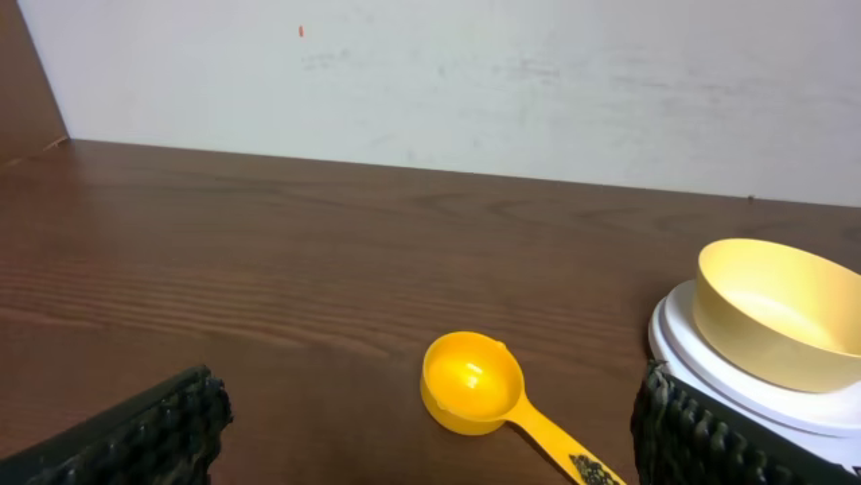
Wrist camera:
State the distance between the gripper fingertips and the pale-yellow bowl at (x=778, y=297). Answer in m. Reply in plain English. Around 0.341 metres, I'd say.
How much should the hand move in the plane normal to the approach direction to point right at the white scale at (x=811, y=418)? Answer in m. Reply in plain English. Go 0.226 metres right and 0.135 metres down.
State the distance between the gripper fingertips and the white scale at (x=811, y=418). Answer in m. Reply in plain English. Around 0.287 metres, I'd say.
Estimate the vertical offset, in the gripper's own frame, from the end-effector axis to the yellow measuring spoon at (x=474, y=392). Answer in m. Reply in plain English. The gripper should go 0.143 metres down.
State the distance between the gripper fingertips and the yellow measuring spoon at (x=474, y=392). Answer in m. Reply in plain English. Around 0.205 metres, I'd say.
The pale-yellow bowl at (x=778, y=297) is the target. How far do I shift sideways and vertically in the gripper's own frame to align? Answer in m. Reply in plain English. Go 0.255 metres right and 0.105 metres down.
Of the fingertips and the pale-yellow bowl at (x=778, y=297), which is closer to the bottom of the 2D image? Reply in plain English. The fingertips are nearer the bottom of the 2D image than the pale-yellow bowl at (x=778, y=297).
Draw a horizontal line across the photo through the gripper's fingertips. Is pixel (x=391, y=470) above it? No.
